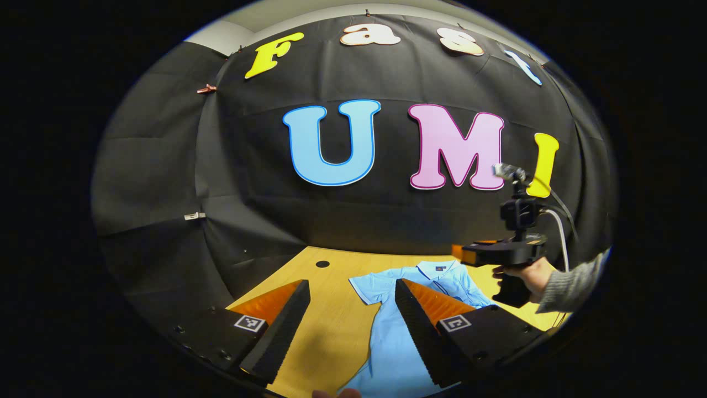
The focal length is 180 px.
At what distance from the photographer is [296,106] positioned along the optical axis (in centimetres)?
53.2

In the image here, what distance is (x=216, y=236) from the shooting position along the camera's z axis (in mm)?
611

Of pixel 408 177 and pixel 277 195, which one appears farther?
pixel 277 195

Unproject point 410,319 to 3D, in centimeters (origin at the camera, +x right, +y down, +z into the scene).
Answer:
(4.0, 9.2, 9.4)

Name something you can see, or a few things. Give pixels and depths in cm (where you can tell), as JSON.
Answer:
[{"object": "desk", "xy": [331, 325], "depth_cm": 33.1}, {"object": "shirt", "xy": [394, 337]}]

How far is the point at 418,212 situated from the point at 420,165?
0.607 feet

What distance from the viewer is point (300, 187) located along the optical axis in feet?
2.109

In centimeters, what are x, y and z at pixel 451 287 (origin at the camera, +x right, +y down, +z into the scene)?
(31.7, 30.5, 44.0)

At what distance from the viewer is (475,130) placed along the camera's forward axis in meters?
0.439

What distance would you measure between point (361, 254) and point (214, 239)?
0.675 meters

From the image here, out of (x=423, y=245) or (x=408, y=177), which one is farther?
(x=423, y=245)

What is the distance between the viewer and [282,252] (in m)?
0.807

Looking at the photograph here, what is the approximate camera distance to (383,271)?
59.9 centimetres

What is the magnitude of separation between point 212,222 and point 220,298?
0.423 metres

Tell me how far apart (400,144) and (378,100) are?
0.188 m

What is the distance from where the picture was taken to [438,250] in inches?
25.29

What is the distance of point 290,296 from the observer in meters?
0.111

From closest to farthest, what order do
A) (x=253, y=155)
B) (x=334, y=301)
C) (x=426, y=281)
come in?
(x=334, y=301) → (x=426, y=281) → (x=253, y=155)
